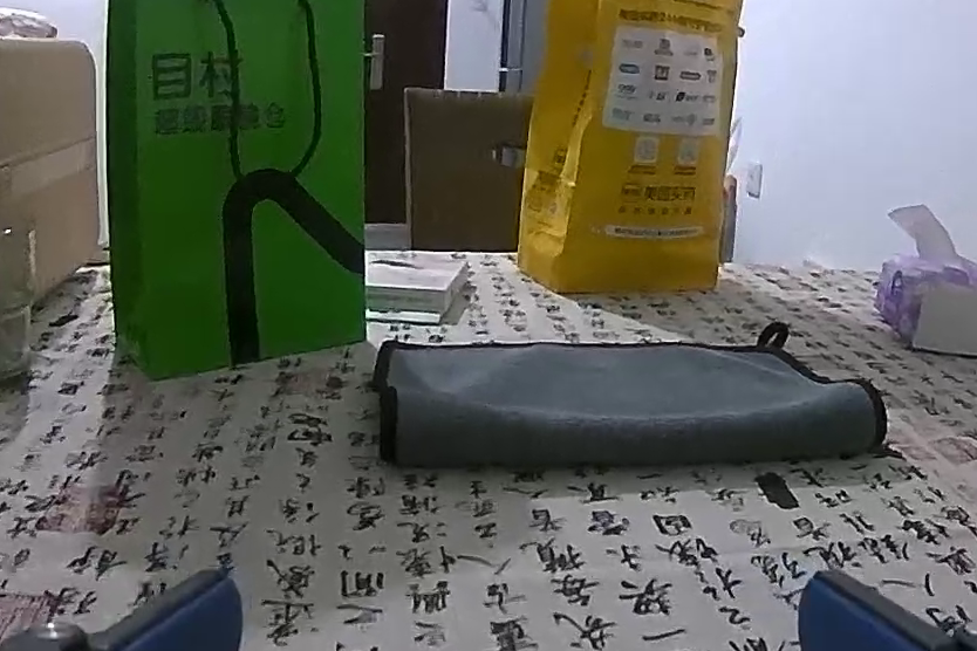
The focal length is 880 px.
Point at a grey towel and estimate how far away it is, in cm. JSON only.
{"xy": [452, 404], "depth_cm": 45.4}
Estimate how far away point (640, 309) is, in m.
0.782
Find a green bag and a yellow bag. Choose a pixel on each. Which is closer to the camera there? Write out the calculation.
Green bag: at (231, 72), depth ≈ 52.8 cm
Yellow bag: at (634, 98), depth ≈ 75.3 cm
Depths: 52.8 < 75.3
Answer: green bag
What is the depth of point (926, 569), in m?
0.373
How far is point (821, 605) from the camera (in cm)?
13.2
